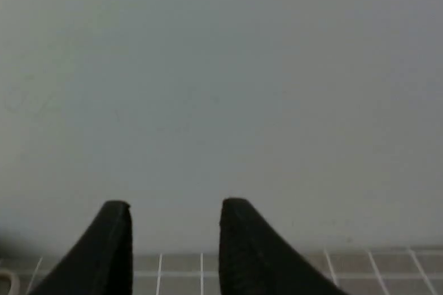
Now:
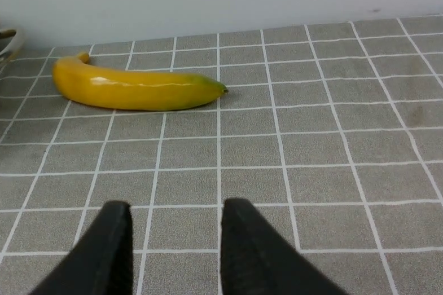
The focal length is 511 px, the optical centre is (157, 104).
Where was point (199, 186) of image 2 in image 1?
out of view
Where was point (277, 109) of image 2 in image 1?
out of view
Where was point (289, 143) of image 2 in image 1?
out of view
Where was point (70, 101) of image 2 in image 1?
out of view
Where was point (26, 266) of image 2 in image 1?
out of view
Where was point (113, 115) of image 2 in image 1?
out of view
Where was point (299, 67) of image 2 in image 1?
out of view
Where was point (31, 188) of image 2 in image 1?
out of view
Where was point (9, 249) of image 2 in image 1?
out of view
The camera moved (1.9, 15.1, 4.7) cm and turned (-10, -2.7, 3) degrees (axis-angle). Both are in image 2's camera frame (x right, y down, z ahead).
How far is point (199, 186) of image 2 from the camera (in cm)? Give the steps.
In image 1: out of view, so can't triangulate
Depth: about 38.2 cm
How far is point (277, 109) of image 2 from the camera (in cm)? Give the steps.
In image 1: out of view, so can't triangulate
Depth: about 45.7 cm
